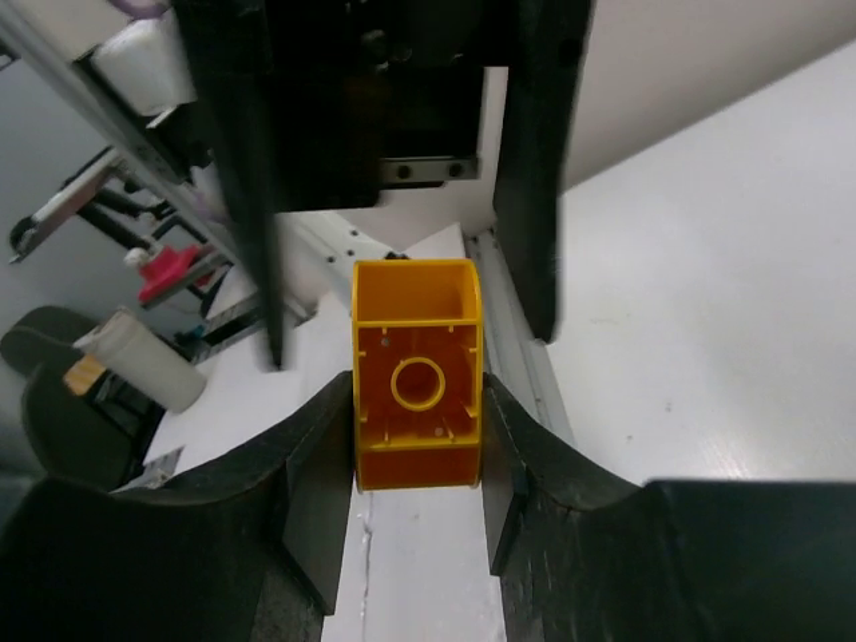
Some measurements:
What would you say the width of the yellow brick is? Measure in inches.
1.3

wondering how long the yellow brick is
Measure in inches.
2.4

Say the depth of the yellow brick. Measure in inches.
5.4

